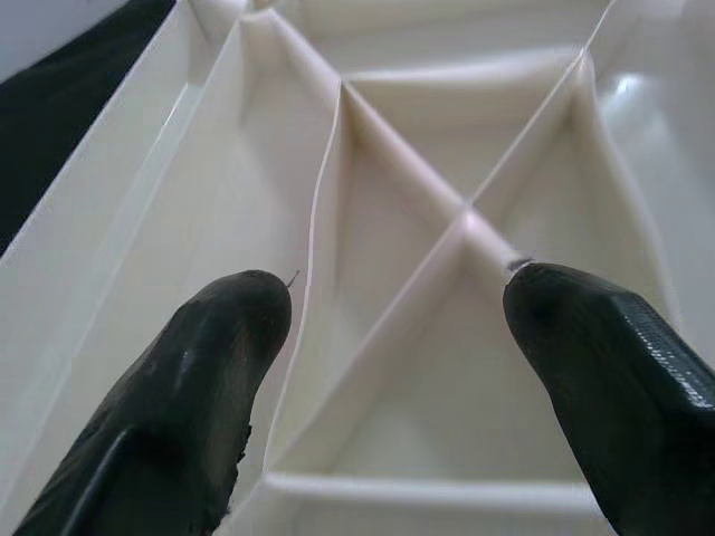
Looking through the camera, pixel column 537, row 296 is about 8.6 cm away.
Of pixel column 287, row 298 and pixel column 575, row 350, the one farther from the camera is pixel column 287, row 298.
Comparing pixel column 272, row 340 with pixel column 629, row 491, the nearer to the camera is pixel column 629, row 491.
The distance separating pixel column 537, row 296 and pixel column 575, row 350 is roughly 1.5 cm.
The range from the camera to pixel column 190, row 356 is 6.3 cm.
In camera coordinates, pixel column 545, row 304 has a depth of 8.3 cm.
